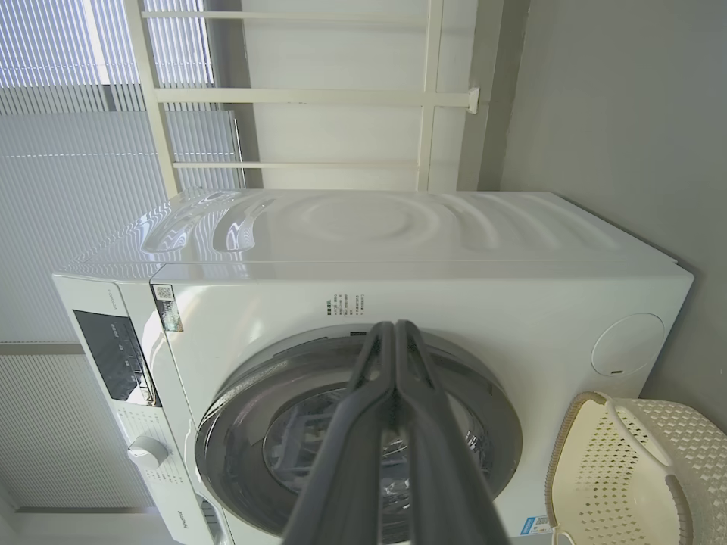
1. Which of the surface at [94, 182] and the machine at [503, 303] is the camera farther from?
the surface at [94, 182]
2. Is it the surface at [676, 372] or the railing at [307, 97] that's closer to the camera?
the surface at [676, 372]
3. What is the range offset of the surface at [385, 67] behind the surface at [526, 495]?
approximately 0.416 m
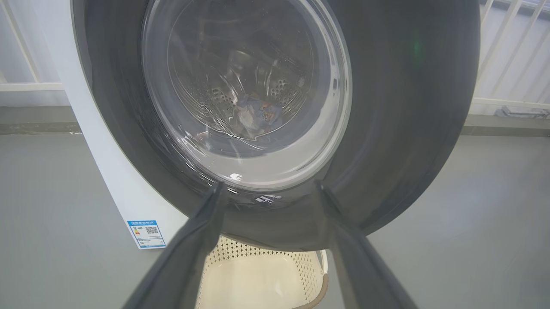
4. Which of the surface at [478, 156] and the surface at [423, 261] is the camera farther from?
the surface at [478, 156]
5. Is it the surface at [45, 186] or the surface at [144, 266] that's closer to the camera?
the surface at [144, 266]
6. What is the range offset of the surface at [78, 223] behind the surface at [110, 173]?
approximately 0.201 m
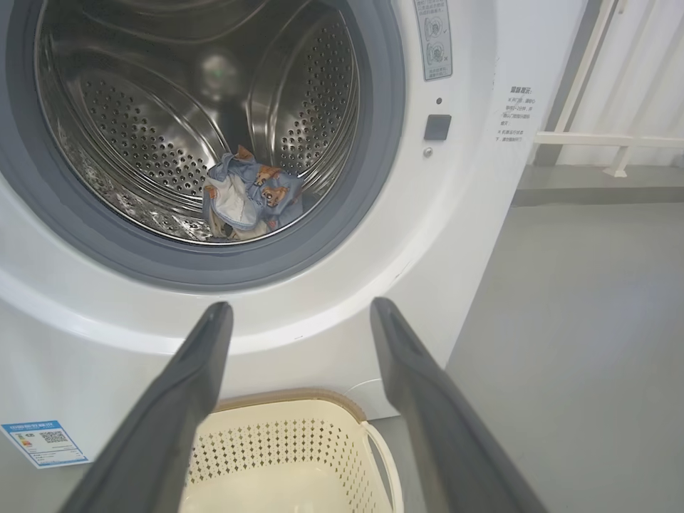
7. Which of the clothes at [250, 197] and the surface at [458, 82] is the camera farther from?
the clothes at [250, 197]
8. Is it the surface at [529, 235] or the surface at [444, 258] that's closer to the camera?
the surface at [444, 258]
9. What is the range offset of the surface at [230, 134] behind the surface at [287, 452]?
approximately 0.096 m
